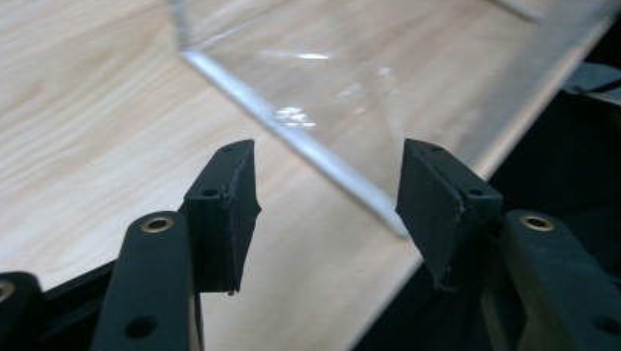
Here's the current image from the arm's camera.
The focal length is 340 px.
The point at x=30, y=236 vs the point at x=74, y=128: is the first one nearer the camera? Answer: Yes
How far is the point at x=42, y=156 from me, looking through this camera in centimeters? Round it. Answer: 20
what is distance of the point at x=449, y=96 to the camera
In centimeters, please. Round it. Answer: 24
What's the depth to the point at x=71, y=171 in centimeters? Round it. Answer: 20
What distance is there between the point at x=449, y=96 and the point at x=181, y=65 in centimeters? Round it. Answer: 20
